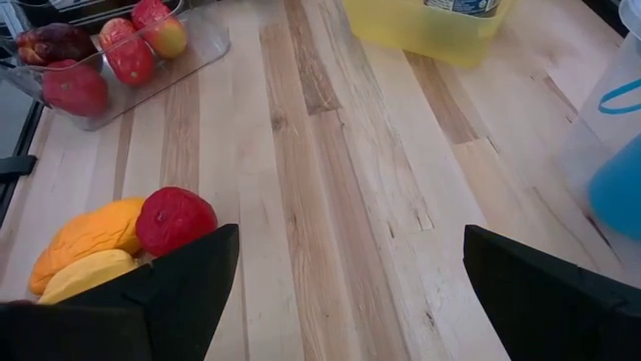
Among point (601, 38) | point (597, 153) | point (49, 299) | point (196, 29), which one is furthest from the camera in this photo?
point (196, 29)

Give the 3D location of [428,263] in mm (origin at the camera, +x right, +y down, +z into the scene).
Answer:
(90, 68, 273)

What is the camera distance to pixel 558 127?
0.318m

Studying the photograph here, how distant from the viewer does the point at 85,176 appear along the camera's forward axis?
1.249 ft

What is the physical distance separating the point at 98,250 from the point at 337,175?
0.739 feet

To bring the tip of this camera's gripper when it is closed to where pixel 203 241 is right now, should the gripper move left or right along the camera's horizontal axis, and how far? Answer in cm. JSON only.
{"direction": "left", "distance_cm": 4.3}

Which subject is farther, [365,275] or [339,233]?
[339,233]

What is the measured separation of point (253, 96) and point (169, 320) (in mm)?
366

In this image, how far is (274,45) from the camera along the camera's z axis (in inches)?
17.63

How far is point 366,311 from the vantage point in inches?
10.32

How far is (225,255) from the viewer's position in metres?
0.094

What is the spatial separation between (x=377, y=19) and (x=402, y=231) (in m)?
0.256

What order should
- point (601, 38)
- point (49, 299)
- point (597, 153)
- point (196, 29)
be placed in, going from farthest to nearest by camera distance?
point (196, 29)
point (601, 38)
point (597, 153)
point (49, 299)

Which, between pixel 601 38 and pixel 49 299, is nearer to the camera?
pixel 49 299

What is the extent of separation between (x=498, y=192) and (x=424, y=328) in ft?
0.457

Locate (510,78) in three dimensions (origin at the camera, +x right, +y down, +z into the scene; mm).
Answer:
(209, -114, 357)

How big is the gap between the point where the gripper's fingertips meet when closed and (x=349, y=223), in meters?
0.194

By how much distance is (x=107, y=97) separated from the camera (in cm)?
40.0

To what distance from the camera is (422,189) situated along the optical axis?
30.8 cm

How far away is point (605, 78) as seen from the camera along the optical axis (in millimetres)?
234

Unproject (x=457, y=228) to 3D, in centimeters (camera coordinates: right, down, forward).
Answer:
(11.9, 4.0, 28.4)

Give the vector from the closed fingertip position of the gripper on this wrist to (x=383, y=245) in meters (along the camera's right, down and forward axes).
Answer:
(0.044, 0.037, 0.177)

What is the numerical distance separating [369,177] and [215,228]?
0.500 ft

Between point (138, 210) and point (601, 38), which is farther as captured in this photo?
point (601, 38)

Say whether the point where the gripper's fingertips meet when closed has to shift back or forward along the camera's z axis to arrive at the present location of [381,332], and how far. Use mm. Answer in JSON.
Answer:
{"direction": "forward", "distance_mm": 143}

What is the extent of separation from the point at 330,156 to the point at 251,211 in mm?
97

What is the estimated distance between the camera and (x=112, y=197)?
1.182 feet
